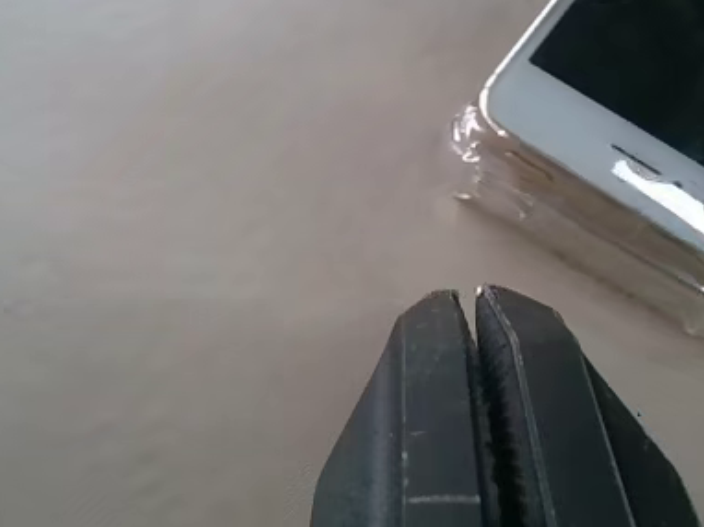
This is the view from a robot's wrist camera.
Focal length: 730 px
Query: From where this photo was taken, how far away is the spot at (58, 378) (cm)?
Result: 10.5
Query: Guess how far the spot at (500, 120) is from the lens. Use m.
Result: 0.117
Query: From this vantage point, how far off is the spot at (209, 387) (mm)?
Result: 104
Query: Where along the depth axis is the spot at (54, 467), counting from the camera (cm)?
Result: 9.8
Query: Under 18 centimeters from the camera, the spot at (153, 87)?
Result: yes
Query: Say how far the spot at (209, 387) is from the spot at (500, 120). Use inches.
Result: 2.4
